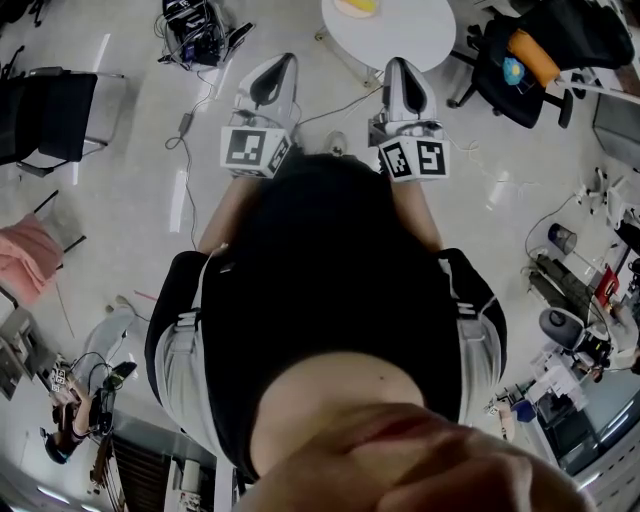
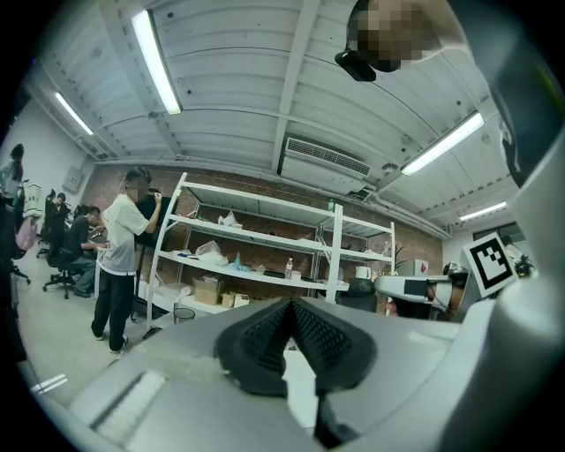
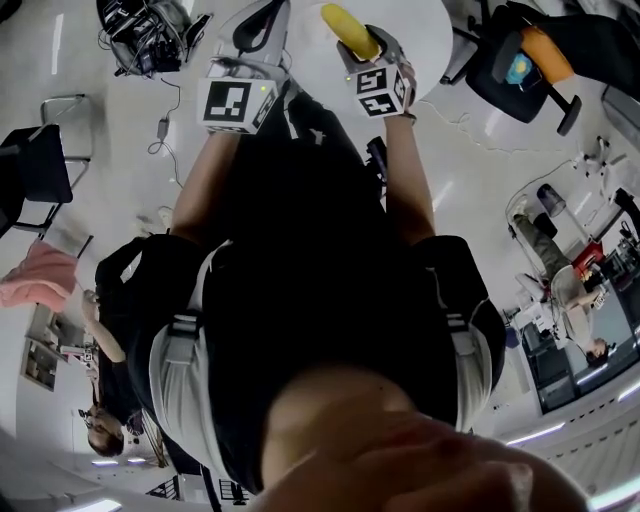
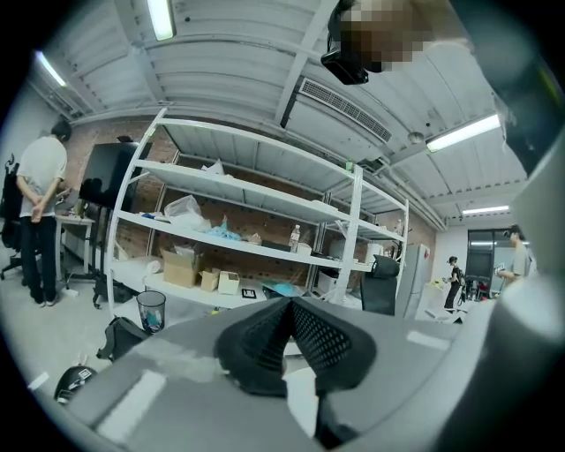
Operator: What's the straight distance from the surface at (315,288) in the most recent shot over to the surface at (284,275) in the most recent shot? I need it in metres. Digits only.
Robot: 0.42
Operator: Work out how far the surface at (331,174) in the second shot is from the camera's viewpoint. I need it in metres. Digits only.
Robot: 1.75
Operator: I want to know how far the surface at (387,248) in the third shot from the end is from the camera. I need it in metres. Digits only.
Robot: 1.59
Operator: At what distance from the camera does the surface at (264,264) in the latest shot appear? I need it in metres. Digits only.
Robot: 1.47
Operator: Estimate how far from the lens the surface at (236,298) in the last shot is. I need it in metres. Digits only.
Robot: 0.86
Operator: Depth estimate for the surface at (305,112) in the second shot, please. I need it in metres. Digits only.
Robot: 1.24
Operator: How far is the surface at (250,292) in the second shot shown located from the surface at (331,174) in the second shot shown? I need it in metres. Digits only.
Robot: 2.01
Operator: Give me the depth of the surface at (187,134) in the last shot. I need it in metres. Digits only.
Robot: 0.89
